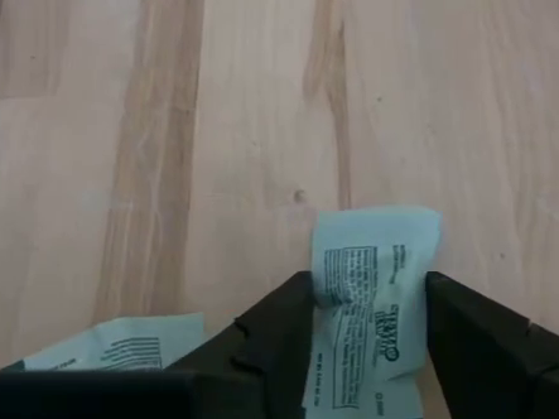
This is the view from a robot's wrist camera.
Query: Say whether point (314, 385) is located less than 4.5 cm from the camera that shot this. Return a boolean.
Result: false
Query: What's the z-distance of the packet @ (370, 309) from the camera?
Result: 9.7 cm
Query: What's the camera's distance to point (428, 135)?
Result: 11.5 cm
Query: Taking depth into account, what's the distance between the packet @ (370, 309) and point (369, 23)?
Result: 9.0 cm
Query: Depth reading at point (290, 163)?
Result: 12.0 cm
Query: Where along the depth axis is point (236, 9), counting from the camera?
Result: 13.7 cm
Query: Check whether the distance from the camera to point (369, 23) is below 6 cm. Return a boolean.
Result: false
